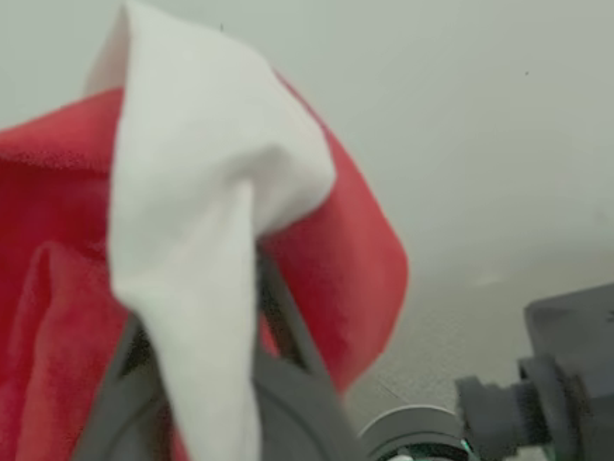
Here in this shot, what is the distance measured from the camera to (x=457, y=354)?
69.1 centimetres

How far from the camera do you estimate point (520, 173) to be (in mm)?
1173

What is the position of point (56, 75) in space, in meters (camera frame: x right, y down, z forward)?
(-0.248, -0.155, 0.649)

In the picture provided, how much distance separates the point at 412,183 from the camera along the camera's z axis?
3.373ft

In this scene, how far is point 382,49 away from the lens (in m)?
0.903

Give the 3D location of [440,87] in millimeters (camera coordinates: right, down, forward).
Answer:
(183, -201, 994)

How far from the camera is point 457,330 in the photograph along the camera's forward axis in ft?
2.405

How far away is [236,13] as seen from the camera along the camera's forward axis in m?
0.748

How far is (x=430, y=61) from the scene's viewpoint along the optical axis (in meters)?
0.962

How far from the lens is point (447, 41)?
968mm

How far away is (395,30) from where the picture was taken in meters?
0.903

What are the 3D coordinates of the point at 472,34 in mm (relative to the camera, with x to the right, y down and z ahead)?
(228, -274, 993)
